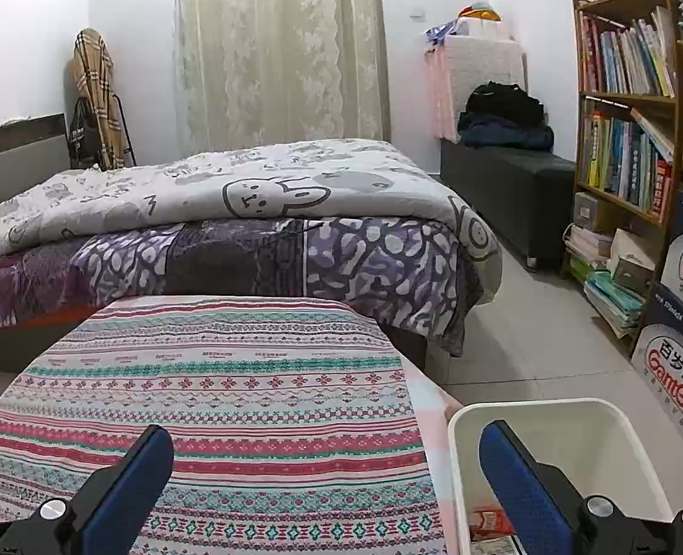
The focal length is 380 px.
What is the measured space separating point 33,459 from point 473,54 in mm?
2330

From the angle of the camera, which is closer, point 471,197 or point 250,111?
point 471,197

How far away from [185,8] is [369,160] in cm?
222.3

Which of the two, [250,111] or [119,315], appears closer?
[119,315]

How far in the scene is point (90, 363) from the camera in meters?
0.463

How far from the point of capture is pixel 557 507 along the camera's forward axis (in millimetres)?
63

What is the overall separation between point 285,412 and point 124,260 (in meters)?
0.511

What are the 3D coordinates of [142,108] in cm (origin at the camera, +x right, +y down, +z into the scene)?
(-146.5, -132.0, 240.6)

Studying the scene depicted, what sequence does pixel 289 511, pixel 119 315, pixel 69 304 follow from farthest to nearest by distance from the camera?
pixel 69 304
pixel 119 315
pixel 289 511

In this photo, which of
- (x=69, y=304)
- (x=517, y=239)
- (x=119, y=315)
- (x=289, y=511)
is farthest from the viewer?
(x=517, y=239)

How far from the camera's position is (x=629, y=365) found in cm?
77.6

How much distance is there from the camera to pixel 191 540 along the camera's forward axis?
240 mm

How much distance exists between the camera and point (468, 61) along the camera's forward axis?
1783 millimetres

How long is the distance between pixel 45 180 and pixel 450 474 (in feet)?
8.221

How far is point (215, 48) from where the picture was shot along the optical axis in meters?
2.248

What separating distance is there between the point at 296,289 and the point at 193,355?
235 mm

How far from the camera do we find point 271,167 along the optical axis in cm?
118.2

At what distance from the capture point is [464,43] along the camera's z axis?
1744 millimetres

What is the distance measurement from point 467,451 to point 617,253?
2.681 feet

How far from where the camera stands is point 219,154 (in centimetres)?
175.4

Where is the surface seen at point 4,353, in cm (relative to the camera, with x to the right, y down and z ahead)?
(-103.1, 19.3, 80.9)

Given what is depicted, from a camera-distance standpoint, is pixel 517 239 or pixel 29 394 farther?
pixel 517 239

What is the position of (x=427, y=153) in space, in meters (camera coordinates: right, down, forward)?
(0.596, -0.872, 2.525)
